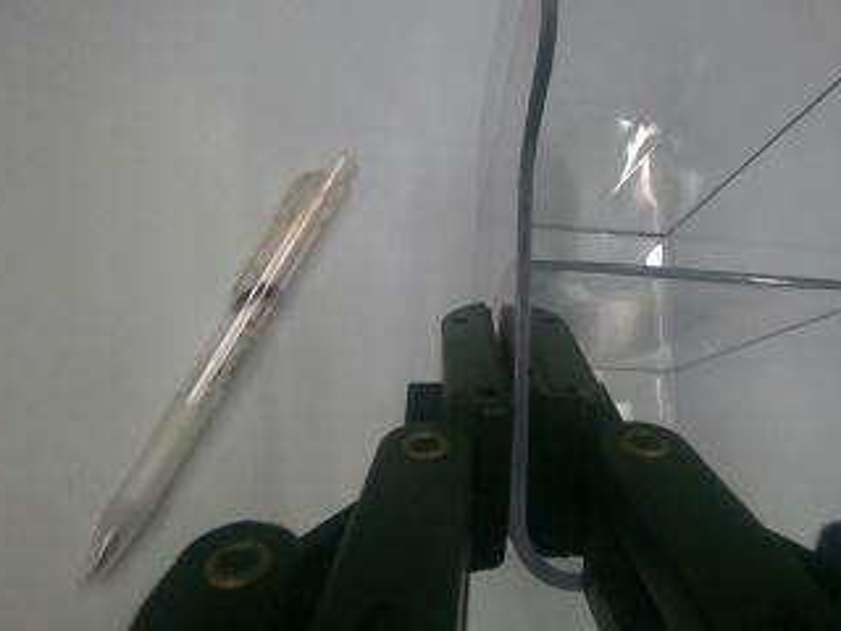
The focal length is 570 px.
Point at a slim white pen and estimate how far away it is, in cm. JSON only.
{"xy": [314, 193], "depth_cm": 20.0}
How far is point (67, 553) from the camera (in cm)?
16.1
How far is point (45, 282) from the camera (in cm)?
17.8
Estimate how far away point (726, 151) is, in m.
0.237
